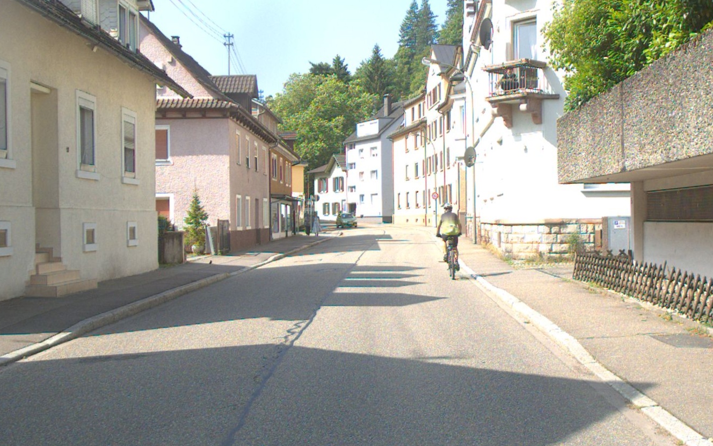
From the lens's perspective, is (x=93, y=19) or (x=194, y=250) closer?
(x=93, y=19)

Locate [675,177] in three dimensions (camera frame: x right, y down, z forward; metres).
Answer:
(5.93, -0.81, 15.77)

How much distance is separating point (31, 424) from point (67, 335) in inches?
232

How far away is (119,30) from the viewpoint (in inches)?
874

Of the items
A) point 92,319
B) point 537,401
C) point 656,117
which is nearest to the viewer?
point 537,401

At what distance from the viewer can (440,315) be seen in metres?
13.4

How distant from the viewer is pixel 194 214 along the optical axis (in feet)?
112

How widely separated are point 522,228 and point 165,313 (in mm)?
13351

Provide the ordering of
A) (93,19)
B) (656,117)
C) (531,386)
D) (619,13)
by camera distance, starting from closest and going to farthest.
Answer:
1. (531,386)
2. (656,117)
3. (619,13)
4. (93,19)

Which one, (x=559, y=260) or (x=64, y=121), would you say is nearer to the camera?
(x=64, y=121)

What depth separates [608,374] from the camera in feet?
27.0

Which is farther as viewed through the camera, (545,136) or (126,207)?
(545,136)

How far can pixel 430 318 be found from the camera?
513 inches

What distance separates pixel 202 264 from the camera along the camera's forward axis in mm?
29426

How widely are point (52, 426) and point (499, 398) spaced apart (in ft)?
11.9

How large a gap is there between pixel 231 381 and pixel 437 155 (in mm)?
68371

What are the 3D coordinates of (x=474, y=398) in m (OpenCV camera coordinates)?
(1.00, 1.42, 7.30)

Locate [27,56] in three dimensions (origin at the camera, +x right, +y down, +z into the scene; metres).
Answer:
(-6.23, -3.01, 16.92)

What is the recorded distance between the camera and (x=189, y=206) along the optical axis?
36.0m

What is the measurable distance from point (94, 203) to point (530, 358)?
44.6 feet

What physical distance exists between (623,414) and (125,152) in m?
18.1

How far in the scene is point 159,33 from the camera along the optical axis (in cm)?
4065

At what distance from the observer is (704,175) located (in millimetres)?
14372
